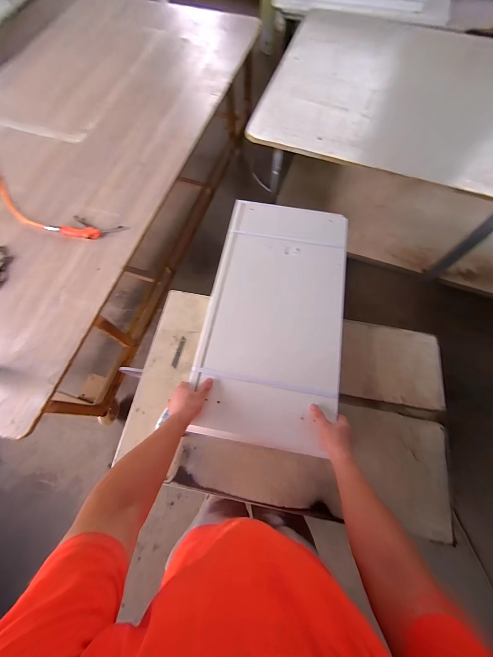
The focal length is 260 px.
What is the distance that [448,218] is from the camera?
1.475m

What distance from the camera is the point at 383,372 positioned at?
822 mm

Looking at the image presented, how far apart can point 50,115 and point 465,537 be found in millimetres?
2949

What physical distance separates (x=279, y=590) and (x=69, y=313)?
3.121ft

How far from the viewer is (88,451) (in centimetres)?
144.9

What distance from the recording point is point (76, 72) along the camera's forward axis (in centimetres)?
139.1

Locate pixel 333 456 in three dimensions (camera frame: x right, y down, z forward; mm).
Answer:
(195, 288, 584)

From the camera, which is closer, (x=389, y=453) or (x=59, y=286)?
(x=389, y=453)

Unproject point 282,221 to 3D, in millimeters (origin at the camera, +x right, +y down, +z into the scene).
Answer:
(136, -402, 970)

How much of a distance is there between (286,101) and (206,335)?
1231 mm

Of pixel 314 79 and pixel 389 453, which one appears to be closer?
pixel 389 453

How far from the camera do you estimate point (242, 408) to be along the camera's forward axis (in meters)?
0.696

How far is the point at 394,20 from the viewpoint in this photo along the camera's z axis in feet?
5.322

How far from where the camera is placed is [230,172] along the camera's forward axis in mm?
2160

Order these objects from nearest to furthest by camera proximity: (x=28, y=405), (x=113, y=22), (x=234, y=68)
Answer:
(x=28, y=405)
(x=234, y=68)
(x=113, y=22)

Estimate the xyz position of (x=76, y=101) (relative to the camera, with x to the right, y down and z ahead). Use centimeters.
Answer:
(-86.8, -115.5, 132.2)

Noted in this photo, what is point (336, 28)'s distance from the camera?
168.6 cm

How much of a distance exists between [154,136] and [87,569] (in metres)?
1.479

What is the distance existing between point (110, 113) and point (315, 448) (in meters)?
1.735

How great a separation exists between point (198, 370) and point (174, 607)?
1.683ft

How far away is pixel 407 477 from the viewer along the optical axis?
2.328ft

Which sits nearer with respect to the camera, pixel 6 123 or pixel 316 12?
pixel 6 123

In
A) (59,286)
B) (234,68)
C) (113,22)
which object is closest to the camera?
(59,286)
